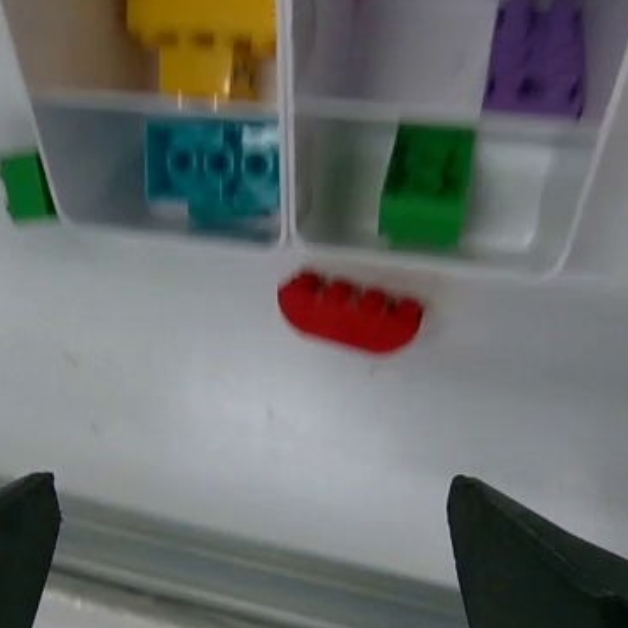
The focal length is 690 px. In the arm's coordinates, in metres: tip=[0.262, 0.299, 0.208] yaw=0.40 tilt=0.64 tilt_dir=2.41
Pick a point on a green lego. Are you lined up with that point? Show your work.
Green lego: pixel (426, 191)
Spot straight below the gripper: (377, 343)
Offset right in the image ≈ 0.018 m
Offset up in the image ≈ 0.063 m
Image right, in the arm's axes = (cos(yaw), sin(yaw)) = (cos(0.40), sin(0.40)) = (0.921, 0.389)
Image up, in the arm's axes = (-sin(yaw), cos(yaw)) = (-0.389, 0.921)
Move = offset right × image right + offset up × image up = 0.018 × (0.921, 0.389) + 0.063 × (-0.389, 0.921) = (-0.008, 0.065) m
New position = tip + move = (0.262, 0.299) + (-0.008, 0.065) = (0.254, 0.364) m
Length of the move = √((-0.008)² + 0.065²) = 0.065 m
Lined up (within 0.02 m)? 0.065 ≥ 0.02, so no
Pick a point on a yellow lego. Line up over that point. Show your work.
Yellow lego: pixel (210, 35)
Spot straight below the gripper: (377, 343)
Offset right in the image ≈ -0.071 m
Offset up in the image ≈ 0.122 m
Image right, in the arm's axes = (cos(yaw), sin(yaw)) = (cos(0.40), sin(0.40)) = (0.921, 0.389)
Image up, in the arm's axes = (-sin(yaw), cos(yaw)) = (-0.389, 0.921)
Move = offset right × image right + offset up × image up = -0.071 × (0.921, 0.389) + 0.122 × (-0.389, 0.921) = (-0.113, 0.085) m
New position = tip + move = (0.262, 0.299) + (-0.113, 0.085) = (0.149, 0.384) m
Length of the move = √((-0.113)² + 0.085²) = 0.141 m
Already lined up (within 0.02 m)? 0.141 ≥ 0.02, so no
